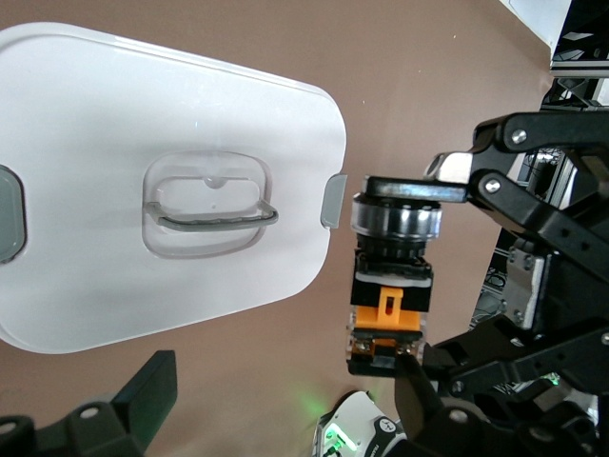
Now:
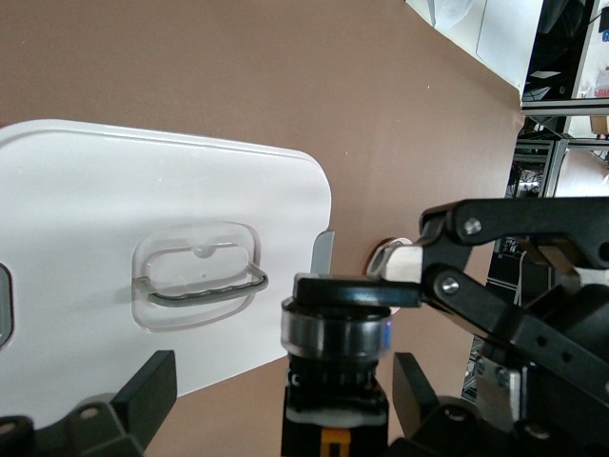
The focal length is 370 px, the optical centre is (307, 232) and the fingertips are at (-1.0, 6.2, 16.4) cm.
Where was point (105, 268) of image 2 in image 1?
[115, 189]
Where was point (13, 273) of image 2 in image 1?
[25, 184]
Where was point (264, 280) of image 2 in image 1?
[274, 215]
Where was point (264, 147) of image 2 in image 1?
[280, 78]
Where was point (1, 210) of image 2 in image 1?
[10, 116]
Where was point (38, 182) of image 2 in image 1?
[47, 90]
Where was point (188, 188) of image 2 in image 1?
[201, 113]
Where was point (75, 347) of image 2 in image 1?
[86, 264]
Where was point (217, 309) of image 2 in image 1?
[227, 243]
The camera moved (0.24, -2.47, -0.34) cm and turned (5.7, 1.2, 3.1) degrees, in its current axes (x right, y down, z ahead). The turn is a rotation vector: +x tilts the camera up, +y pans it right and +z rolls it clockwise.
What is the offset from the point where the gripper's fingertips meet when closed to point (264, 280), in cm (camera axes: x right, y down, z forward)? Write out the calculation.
In image 1: (274, 215)
Lens distortion: small
With the camera's turn undone = (274, 215) rotated by (-5.7, -1.2, -3.1) degrees = (266, 254)
Disparity in y = 254 - 280 = -26 px
Pixels from centre = 254 - 232 = 22 px
Depth = (focal length * move down - pixels from centre * move ahead) / disparity = (370 * (-2.47) - 22 * (-0.34)) / (-26) = (-913.9 - (-7.48)) / (-26) = -906.42 / (-26) = 34.9 cm
Right of the camera = (x - centre x) * depth / focal length = (264 - 307) * 34.9 / 370 = -4.1 cm
Down from the camera = (y - centre y) * depth / focal length = (280 - 232) * 34.9 / 370 = 4.5 cm
Offset = (right, down, depth) - fingertips = (-4.1, 4.5, 34.9) - (-1.0, 6.2, 16.4) = (-3.1, -1.7, 18.5) cm
Between the fingers? no
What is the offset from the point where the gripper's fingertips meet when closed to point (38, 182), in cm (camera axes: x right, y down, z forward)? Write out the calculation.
In image 1: (47, 90)
Lens distortion: small
With the camera's turn undone = (47, 90) rotated by (-5.7, -1.2, -3.1) degrees = (37, 143)
Disparity in y = 143 - 182 = -39 px
Pixels from centre = 143 - 232 = -89 px
Depth = (focal length * move down - pixels from centre * move ahead) / disparity = (370 * (-2.47) - (-89) * (-0.34)) / (-39) = (-913.9 - 30.26) / (-39) = -944.16 / (-39) = 24.2 cm
Right of the camera ~ -17.8 cm
Down from the camera ~ -3.3 cm
Offset = (right, down, depth) - fingertips = (-17.8, -3.3, 24.2) - (-1.0, 6.2, 16.4) = (-16.8, -9.5, 7.8) cm
Between the fingers? no
